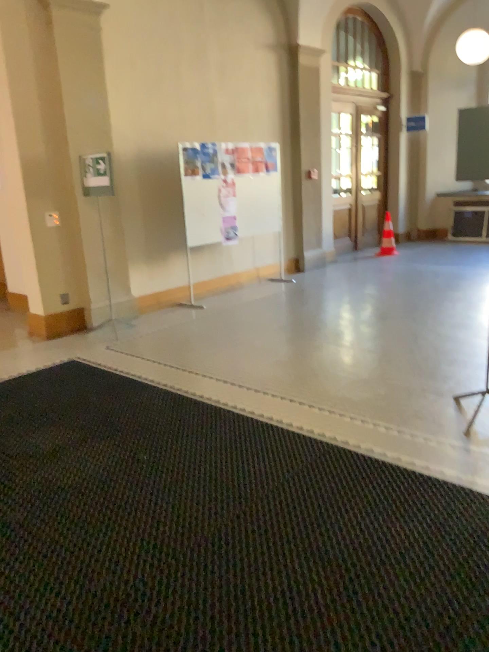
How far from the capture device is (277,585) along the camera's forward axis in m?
2.07

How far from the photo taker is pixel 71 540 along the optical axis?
2.40 m

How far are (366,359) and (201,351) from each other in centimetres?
146

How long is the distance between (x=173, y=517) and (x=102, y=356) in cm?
266

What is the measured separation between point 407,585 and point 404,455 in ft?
3.22

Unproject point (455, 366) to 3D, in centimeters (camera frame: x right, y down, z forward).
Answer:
(161, 36, 415)

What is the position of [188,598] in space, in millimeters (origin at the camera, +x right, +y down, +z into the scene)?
(-205, 1044, 2037)

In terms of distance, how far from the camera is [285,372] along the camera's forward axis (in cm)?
430

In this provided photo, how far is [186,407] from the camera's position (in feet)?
12.3

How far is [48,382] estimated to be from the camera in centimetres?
442

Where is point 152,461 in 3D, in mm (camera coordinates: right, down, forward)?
(-501, 786, 3016)

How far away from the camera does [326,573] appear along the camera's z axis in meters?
2.12

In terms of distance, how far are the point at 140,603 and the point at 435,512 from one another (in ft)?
4.37

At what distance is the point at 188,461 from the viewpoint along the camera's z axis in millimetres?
2998

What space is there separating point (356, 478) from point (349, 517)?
0.33 metres

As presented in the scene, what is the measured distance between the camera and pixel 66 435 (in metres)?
3.41

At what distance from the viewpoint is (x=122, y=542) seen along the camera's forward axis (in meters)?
2.37

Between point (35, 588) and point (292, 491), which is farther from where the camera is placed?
point (292, 491)

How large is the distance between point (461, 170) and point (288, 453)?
1.90 m
